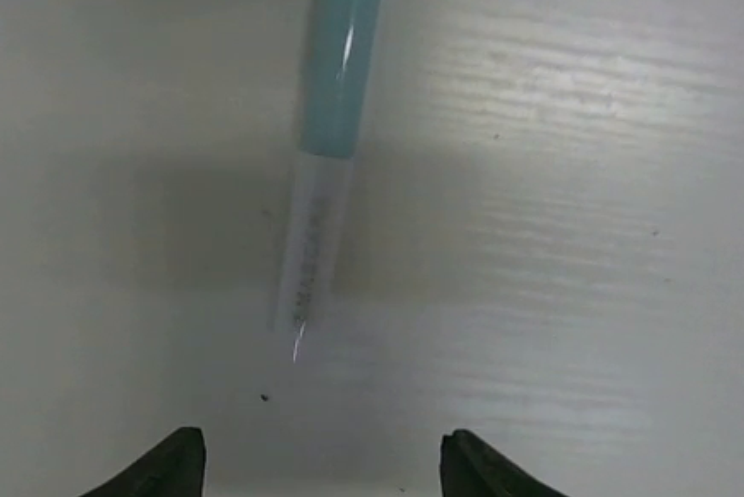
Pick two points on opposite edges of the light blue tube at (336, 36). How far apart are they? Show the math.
Actual size ≈ 1.4 cm
Opposite edges: (311, 32), (370, 42)
Size in pixels = sqrt((370 - 311)^2 + (42 - 32)^2) = 60 px
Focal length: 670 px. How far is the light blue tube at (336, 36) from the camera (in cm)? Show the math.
Distance = focal length * actual size / size in pixels = 670 * 1.4 / 60 = 15.6 cm
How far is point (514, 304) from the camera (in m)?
0.183
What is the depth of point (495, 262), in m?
0.179
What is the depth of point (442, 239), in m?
0.177
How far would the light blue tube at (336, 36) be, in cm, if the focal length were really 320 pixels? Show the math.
Distance = focal length * actual size / size in pixels = 320 * 1.4 / 60 = 7.5 cm
